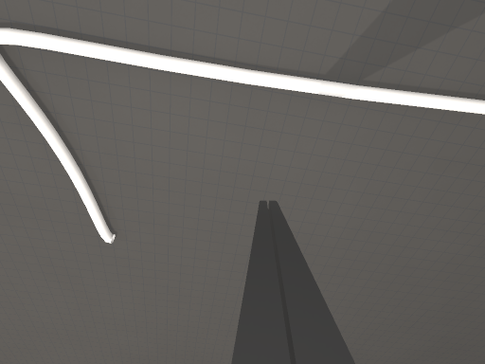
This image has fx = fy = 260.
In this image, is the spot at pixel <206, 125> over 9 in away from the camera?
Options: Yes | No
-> No
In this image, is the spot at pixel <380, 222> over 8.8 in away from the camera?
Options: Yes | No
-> No
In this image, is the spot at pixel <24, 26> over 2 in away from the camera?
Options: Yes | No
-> Yes
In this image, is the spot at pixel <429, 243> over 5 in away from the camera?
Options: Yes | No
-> Yes
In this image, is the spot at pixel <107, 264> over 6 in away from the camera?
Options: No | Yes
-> Yes
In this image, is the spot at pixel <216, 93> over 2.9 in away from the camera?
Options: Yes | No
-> Yes
